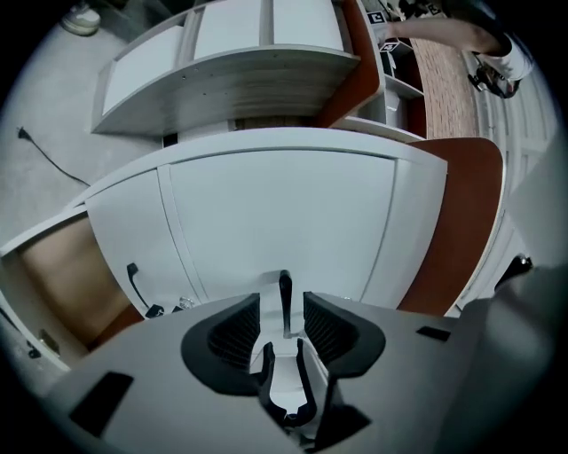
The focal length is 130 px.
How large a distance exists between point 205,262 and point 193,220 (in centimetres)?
4.0

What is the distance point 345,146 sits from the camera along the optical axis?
0.077 metres

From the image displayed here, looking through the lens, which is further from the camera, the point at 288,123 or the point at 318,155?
the point at 288,123

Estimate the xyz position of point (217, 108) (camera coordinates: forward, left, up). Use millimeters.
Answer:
(340, 221, 403)

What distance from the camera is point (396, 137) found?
468mm

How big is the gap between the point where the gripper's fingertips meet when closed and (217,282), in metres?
0.072

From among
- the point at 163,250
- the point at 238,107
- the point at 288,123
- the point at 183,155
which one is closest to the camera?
the point at 183,155

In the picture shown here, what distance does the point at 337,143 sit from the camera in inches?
3.00

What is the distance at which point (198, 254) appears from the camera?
106 millimetres

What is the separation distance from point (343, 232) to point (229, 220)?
0.285 feet

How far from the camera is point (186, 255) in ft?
0.351

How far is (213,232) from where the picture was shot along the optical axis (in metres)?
0.099

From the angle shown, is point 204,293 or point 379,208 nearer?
point 379,208

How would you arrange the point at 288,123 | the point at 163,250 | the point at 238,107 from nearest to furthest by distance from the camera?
the point at 163,250, the point at 238,107, the point at 288,123

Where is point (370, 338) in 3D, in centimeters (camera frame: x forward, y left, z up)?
(4.4, -4.0, -5.1)

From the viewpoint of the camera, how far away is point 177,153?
0.248 ft

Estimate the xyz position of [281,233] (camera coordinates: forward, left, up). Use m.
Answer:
(0.100, 0.001, -0.005)

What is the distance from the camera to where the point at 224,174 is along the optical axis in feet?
0.273

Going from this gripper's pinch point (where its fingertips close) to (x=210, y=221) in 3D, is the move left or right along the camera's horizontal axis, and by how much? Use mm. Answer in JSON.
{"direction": "left", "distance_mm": 63}

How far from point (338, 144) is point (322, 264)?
0.304ft

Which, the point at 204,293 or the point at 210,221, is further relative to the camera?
the point at 204,293

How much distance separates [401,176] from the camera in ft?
0.271

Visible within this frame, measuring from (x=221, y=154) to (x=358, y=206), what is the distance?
0.103 meters

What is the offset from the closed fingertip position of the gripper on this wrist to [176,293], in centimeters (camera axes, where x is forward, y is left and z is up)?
(1.7, 13.7, -2.6)

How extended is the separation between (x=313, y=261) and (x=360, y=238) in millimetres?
43

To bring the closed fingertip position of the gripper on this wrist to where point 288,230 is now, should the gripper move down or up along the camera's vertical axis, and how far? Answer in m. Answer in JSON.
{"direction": "up", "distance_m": 0.051}

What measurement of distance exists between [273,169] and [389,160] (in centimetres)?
8.6
